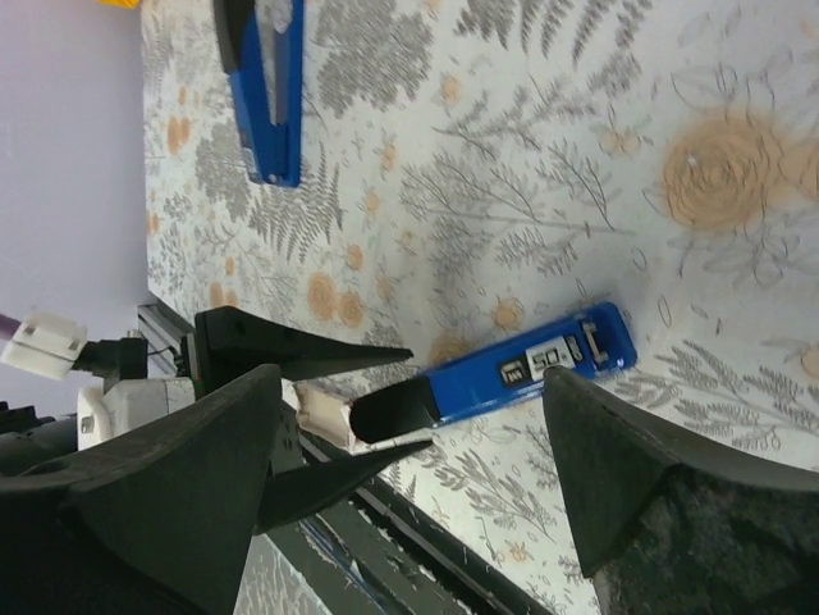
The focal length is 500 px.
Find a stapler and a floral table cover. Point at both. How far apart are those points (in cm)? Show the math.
Stapler: at (269, 124), depth ≈ 38.8 cm
Floral table cover: at (518, 163), depth ≈ 25.7 cm
Gap across the image ≈ 18.0 cm
Depth gap = 38.8 - 25.7 = 13.1 cm
Total distance = √(gap across the image² + depth gap²) = √(18.0² + 13.1²) = 22.3 cm
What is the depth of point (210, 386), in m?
0.219
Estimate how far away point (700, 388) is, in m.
0.205
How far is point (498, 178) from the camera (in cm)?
26.7
